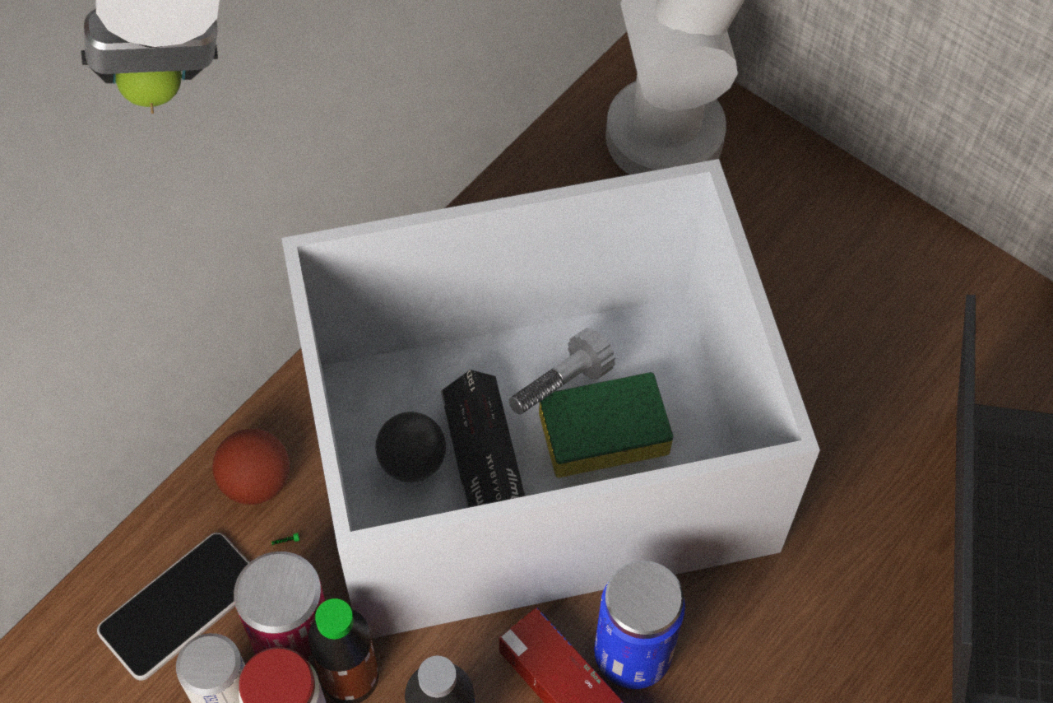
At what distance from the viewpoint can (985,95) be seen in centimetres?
155.4

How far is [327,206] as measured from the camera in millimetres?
2475

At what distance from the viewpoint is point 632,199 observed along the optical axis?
58.47 inches

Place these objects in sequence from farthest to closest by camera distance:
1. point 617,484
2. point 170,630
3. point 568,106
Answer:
point 568,106, point 170,630, point 617,484

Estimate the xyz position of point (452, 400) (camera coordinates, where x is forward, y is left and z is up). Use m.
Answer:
(1.565, 0.071, -0.047)

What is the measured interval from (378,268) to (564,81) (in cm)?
117.7

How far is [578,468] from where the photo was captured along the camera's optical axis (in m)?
1.552

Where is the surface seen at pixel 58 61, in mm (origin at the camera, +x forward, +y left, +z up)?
(2606, 747, 463)

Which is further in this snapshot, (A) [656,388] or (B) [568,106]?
(B) [568,106]

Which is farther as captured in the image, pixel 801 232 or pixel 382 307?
pixel 801 232

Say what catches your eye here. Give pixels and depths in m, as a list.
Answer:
- sponge (605, 425): 1.549 m
- jar (638, 624): 1.343 m

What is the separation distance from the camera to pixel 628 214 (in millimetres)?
1505

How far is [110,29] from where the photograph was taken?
1311 millimetres

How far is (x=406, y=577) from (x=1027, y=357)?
0.682m

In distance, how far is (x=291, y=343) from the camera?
2.357m

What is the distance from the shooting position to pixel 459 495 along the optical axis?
155.2 cm

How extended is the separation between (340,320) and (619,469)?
0.302 meters

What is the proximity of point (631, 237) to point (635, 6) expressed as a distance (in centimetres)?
24.0
